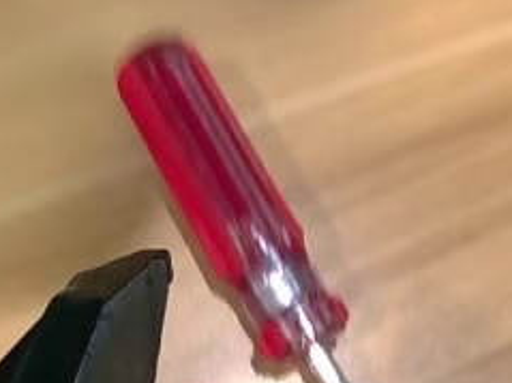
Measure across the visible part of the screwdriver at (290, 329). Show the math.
Real size ≈ 2.4 cm
Edges: (255, 350), (342, 300)
Apparent size = √((342 - 255)² + (350 - 300)²) = 100 px
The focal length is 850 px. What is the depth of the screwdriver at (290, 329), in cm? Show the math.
Depth = focal length · real size / apparent size = 850 · 2.4 / 100 = 20.4 cm
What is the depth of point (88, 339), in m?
0.10
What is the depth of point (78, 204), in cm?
21.0
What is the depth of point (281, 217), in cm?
20.1
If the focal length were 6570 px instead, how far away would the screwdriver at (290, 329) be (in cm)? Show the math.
Depth = focal length · real size / apparent size = 6570 · 2.4 / 100 = 157.7 cm
